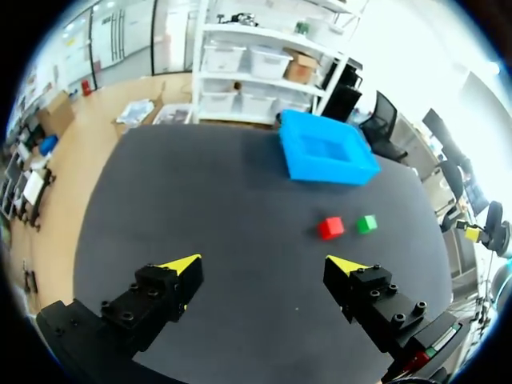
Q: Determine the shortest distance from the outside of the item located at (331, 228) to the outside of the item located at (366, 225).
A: Approximately 6.7 centimeters.
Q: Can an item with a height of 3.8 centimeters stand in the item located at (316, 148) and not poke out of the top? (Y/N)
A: Y.
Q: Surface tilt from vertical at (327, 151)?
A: Approximately 88 deg.
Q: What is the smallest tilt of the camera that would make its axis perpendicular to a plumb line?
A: Approximately 54 deg.
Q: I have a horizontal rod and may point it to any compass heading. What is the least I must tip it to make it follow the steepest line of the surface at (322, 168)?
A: Approximately 86 deg.
